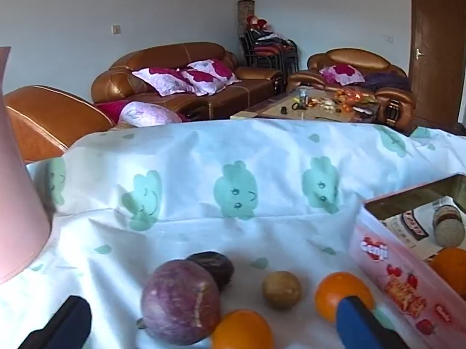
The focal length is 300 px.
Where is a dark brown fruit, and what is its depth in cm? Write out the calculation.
Position in the image: (216, 264)
Opposite edges: (201, 252), (230, 280)
Apparent size = √((230 − 201)² + (280 − 252)²) = 40 px
Physical size ≈ 2.9 cm
Distance = focal length × physical size ÷ apparent size = 300 × 2.9 ÷ 40 = 21.8 cm
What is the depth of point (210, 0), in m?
3.21
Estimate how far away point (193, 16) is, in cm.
307.2
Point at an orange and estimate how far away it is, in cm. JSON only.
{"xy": [243, 342], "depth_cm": 14.6}
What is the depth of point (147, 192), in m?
0.30
